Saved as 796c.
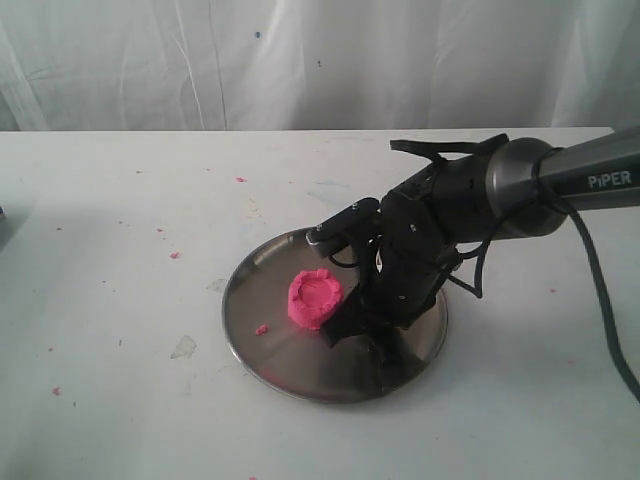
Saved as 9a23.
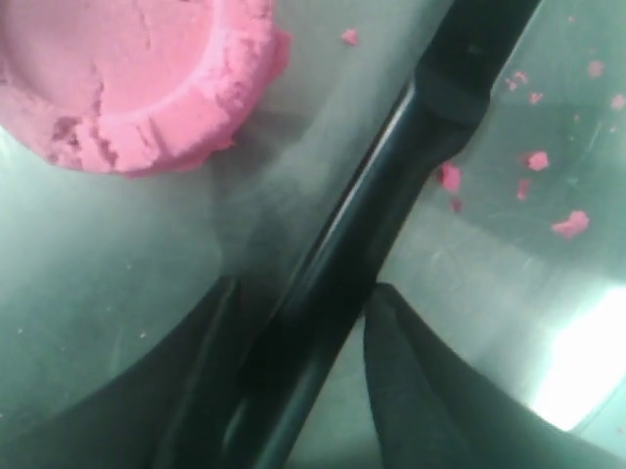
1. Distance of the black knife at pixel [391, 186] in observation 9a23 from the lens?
The depth is 10.8 cm.
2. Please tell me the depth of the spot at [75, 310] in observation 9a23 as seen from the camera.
I'd say 11.3 cm.
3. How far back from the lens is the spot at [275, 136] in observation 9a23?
The depth is 11.5 cm.
